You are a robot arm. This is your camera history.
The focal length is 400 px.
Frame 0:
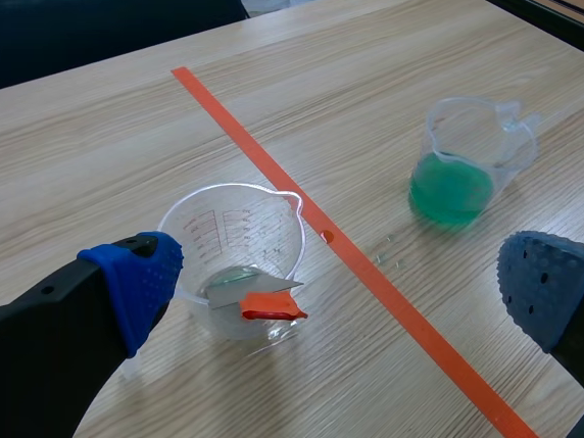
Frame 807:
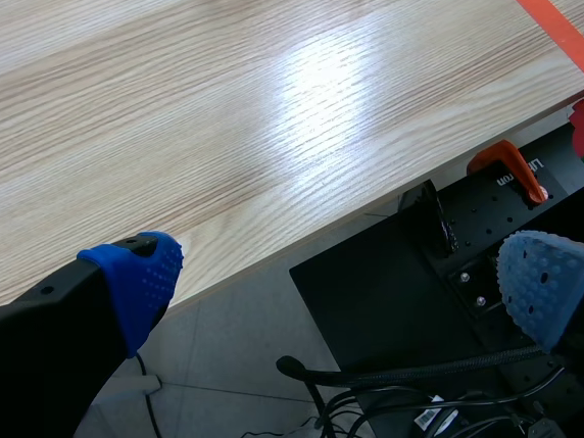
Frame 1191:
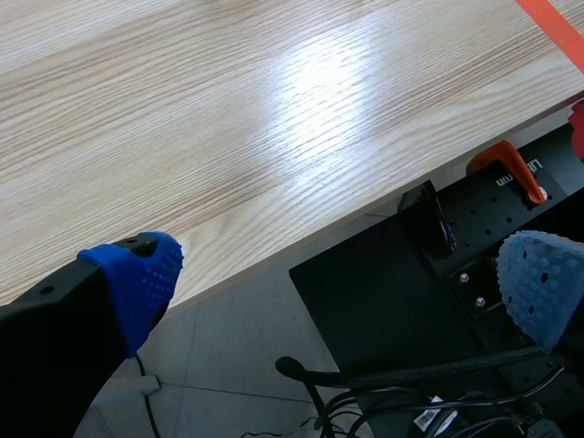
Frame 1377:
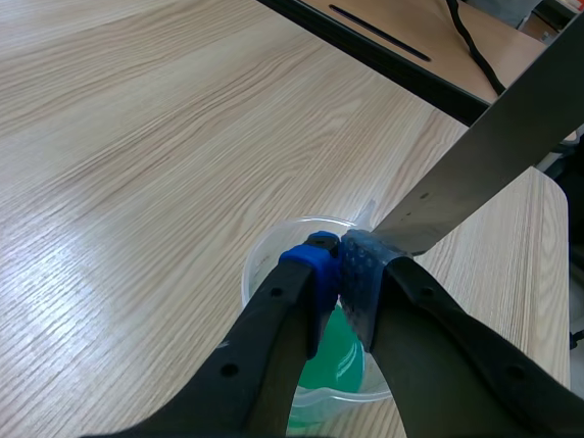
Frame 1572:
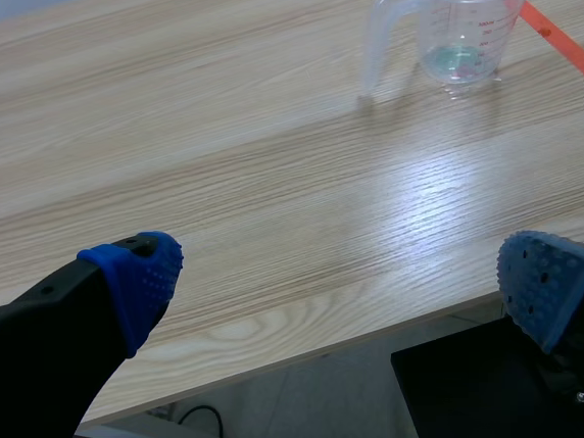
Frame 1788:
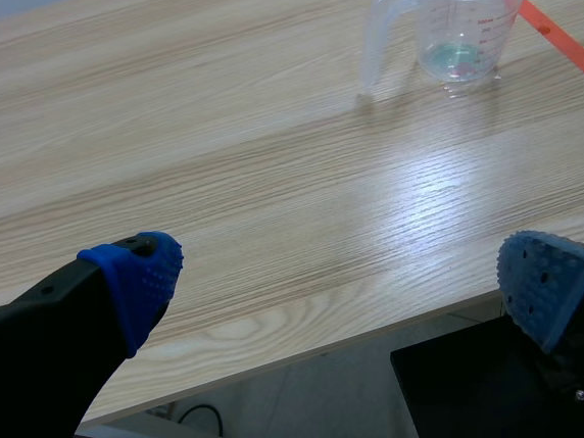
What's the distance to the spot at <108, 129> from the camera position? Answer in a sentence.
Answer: Along the camera's viewing axis, the spot at <108, 129> is 42.2cm out.
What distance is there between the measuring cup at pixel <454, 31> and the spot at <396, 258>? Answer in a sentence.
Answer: The distance from the measuring cup at pixel <454, 31> to the spot at <396, 258> is 19.0cm.
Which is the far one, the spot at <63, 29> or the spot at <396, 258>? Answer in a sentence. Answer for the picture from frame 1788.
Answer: Depth comparison of the spot at <63, 29> and the spot at <396, 258>: the farther is the spot at <63, 29>.
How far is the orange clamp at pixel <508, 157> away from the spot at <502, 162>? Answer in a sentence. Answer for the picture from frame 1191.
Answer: The distance separating the orange clamp at pixel <508, 157> and the spot at <502, 162> is roughly 1.3cm.
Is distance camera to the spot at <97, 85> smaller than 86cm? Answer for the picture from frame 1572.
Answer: Yes.
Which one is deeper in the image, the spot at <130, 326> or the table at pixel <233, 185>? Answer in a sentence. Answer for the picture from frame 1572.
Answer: Of the two, the table at pixel <233, 185> and the spot at <130, 326>, the farther is the table at pixel <233, 185>.
